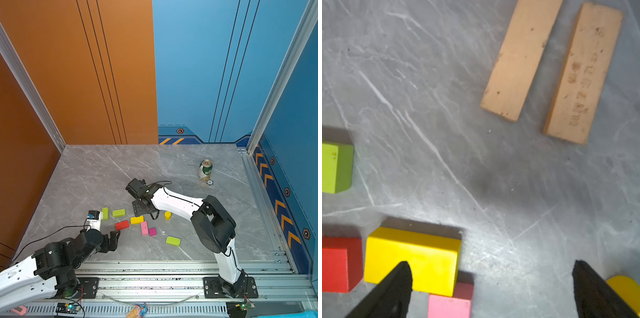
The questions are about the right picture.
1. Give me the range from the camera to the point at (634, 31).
5.0 inches
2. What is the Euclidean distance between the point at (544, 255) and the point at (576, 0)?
6.3 inches
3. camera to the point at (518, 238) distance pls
5.8 inches
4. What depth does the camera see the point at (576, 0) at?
5.0 inches
